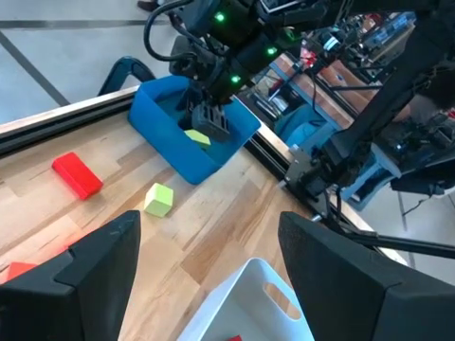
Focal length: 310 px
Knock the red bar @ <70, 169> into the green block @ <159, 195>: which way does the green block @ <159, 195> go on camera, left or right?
right
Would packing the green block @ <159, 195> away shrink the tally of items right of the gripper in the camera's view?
no
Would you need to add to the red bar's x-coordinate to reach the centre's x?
yes
